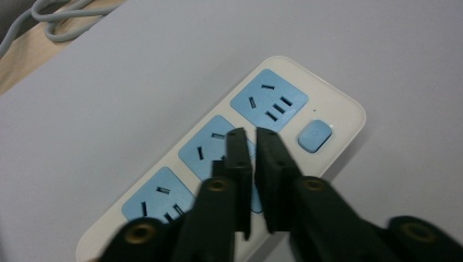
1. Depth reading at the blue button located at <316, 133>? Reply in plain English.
The depth of the blue button located at <316, 133> is 0.129 m.
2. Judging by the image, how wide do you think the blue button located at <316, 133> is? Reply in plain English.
Side to side, the width of the blue button located at <316, 133> is about 0.013 m.
